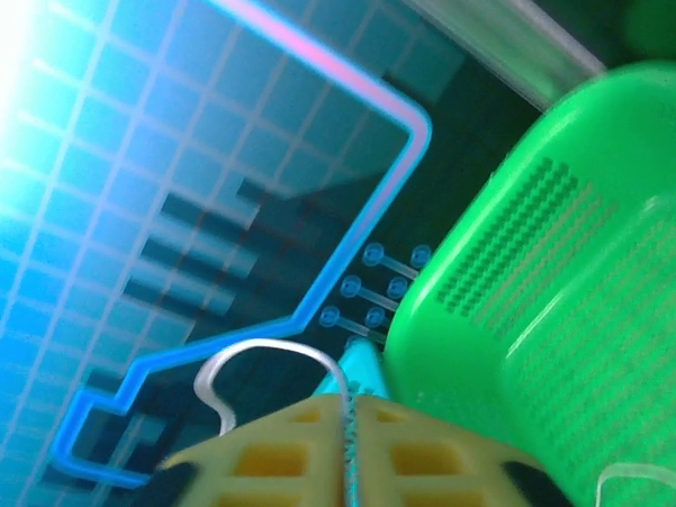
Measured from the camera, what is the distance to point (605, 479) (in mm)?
258

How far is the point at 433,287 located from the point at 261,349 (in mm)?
175

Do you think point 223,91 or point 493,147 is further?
point 493,147

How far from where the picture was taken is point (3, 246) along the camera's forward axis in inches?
13.26

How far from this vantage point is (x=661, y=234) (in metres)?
0.29

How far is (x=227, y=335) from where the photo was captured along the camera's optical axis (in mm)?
402

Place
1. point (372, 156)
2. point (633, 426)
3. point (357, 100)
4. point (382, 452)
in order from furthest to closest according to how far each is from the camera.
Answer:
point (372, 156), point (357, 100), point (633, 426), point (382, 452)

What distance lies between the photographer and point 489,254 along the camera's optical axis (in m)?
0.33

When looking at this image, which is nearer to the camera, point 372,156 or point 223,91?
point 223,91

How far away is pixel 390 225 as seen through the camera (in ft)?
1.21

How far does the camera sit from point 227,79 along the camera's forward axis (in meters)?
0.30

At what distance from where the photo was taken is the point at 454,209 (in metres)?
0.37

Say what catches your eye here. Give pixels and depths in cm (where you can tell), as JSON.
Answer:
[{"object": "green plastic basket", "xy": [565, 261], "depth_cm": 33.1}, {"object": "looped white wire", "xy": [262, 343]}]

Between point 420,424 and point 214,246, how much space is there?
30.7 cm

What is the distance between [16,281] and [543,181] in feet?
1.35

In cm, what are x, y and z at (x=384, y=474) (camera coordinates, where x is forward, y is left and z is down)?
(6.1, -0.6, 3.1)

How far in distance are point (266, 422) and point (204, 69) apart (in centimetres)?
27.7

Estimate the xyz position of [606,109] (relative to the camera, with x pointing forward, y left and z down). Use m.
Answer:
(0.263, -0.163, -0.087)
